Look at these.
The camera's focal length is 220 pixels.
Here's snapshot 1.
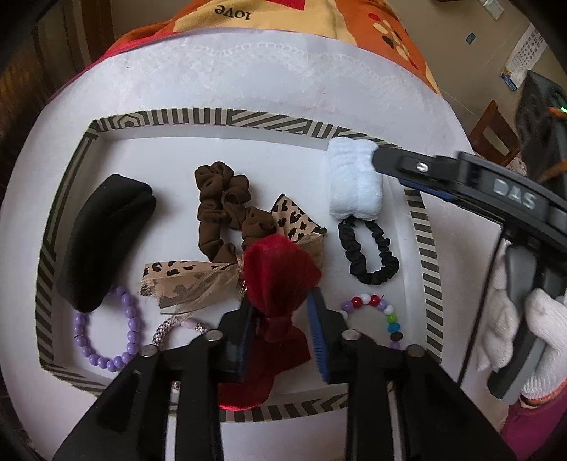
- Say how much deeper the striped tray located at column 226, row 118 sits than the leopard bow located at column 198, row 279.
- approx. 1.8 inches
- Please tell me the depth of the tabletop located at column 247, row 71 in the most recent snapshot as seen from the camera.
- approx. 7.2 inches
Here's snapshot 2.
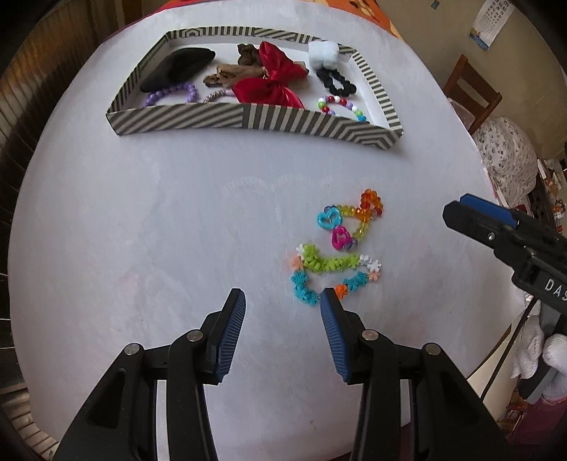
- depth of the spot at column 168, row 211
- approx. 6.4 inches
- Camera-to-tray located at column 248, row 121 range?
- approx. 7.4 inches
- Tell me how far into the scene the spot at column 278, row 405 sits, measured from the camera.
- approx. 5.5 inches
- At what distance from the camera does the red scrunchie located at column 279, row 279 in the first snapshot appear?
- approx. 4.3 inches
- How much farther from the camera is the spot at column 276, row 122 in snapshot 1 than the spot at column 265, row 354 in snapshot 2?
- 1.0 inches
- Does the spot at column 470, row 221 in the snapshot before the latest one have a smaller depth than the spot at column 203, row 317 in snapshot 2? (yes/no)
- no
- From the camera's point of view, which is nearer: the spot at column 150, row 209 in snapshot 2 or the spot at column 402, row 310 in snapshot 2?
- the spot at column 150, row 209 in snapshot 2
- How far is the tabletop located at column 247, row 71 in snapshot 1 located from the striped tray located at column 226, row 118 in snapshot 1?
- approx. 3.1 inches
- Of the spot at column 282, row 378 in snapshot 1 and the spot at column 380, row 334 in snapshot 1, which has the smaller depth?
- the spot at column 282, row 378 in snapshot 1
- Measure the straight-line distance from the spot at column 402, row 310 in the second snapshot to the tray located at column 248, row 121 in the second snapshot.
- approx. 9.5 inches
